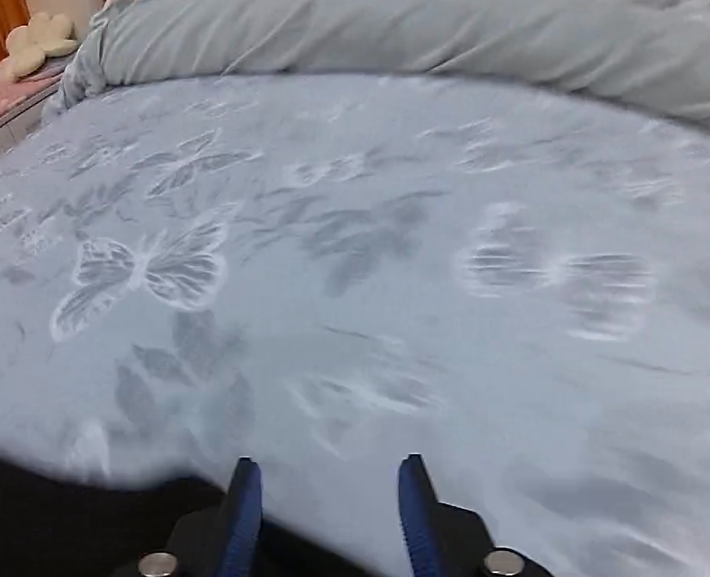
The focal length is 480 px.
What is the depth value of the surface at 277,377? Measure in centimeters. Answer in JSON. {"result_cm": 24.8}
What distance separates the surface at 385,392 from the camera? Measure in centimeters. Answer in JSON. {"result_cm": 23.3}
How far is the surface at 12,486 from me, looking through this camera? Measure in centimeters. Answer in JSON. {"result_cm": 18.4}
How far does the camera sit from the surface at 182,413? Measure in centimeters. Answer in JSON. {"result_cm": 23.4}
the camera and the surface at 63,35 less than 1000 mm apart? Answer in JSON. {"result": false}
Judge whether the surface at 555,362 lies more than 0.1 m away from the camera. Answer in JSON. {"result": true}
